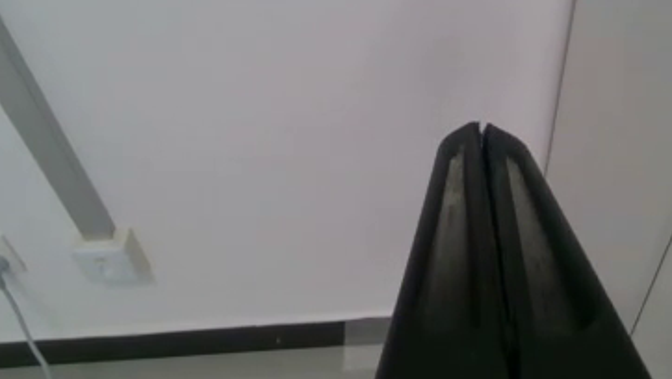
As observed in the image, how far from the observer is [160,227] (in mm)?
816

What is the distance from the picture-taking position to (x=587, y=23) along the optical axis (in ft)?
1.709

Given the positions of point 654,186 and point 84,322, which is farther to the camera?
point 84,322

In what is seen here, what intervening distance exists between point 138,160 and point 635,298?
548 millimetres

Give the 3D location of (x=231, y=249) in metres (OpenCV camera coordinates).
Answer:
(-0.136, 0.080, 0.849)

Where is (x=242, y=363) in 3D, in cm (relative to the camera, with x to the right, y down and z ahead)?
(-14.4, 27.7, 101.7)

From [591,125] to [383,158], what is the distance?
25.6 cm

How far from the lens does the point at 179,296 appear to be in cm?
92.8

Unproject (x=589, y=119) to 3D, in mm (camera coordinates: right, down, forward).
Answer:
(236, -65, 536)

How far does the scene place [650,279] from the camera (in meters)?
0.418

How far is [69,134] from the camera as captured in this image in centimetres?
70.8

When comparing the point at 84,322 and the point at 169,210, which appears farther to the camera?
the point at 84,322

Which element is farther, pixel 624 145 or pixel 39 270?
pixel 39 270

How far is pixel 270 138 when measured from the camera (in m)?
0.700

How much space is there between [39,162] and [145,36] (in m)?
0.205

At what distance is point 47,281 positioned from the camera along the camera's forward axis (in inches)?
36.00

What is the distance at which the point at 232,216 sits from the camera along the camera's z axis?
0.798m

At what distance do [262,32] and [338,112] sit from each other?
121 millimetres

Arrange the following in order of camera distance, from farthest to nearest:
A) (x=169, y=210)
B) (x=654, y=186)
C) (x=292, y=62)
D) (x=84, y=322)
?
(x=84, y=322) → (x=169, y=210) → (x=292, y=62) → (x=654, y=186)

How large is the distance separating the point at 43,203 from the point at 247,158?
0.262 meters

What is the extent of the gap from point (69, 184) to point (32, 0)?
0.226 m

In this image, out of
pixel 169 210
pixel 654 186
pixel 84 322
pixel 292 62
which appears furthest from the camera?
pixel 84 322

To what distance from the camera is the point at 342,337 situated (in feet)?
3.254
